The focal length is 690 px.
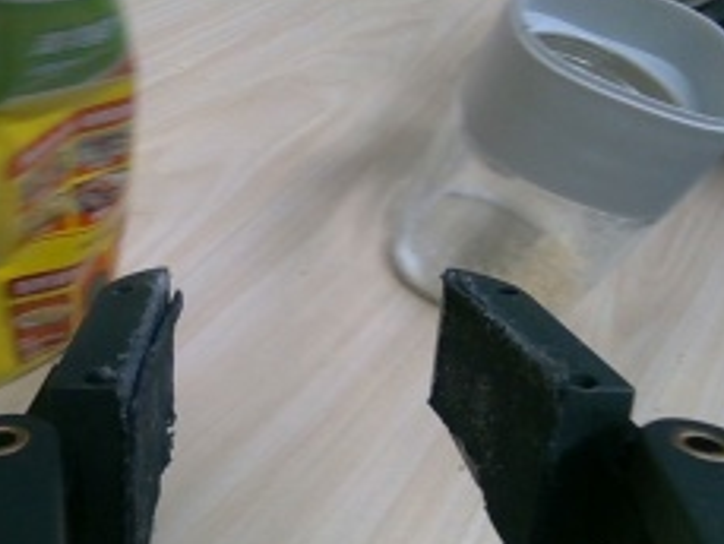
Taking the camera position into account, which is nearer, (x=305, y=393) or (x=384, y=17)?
(x=305, y=393)

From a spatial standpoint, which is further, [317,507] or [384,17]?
[384,17]

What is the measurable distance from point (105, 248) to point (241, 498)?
0.081 meters

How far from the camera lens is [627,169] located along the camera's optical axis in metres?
0.207

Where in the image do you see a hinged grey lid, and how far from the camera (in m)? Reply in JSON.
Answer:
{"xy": [592, 109], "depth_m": 0.198}

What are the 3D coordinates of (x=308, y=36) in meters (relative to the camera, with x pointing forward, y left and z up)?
(0.364, 0.029, 0.124)

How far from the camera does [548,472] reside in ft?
0.257

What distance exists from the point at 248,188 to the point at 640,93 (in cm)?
14.5

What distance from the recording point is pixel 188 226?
25.3 cm

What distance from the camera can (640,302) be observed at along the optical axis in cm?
31.0

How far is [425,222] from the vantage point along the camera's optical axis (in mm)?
252

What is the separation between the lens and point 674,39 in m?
0.248

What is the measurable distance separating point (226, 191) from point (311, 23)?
146 millimetres

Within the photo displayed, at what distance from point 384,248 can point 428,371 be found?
57 mm

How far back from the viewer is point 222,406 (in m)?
0.210

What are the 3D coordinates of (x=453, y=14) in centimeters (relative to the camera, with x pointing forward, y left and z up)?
(42.8, -5.3, 15.5)

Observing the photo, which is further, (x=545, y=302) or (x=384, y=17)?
(x=384, y=17)

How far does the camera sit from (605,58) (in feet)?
0.843
